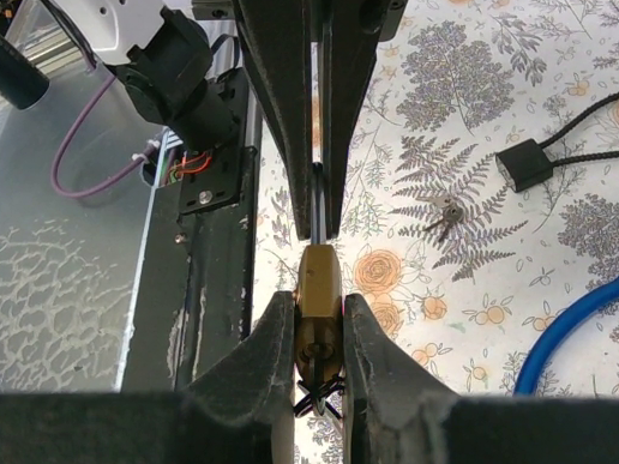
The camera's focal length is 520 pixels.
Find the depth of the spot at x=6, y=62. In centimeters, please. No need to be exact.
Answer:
78 centimeters.
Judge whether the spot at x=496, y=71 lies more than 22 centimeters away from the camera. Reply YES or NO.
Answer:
YES
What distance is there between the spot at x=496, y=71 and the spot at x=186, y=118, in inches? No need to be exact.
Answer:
My estimate is 12 inches.
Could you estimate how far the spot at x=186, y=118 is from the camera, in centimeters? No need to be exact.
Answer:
Somewhere near 53 centimeters.
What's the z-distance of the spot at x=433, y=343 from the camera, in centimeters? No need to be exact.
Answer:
It's roughly 37 centimeters from the lens.
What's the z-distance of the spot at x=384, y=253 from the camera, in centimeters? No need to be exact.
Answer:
Approximately 42 centimeters.
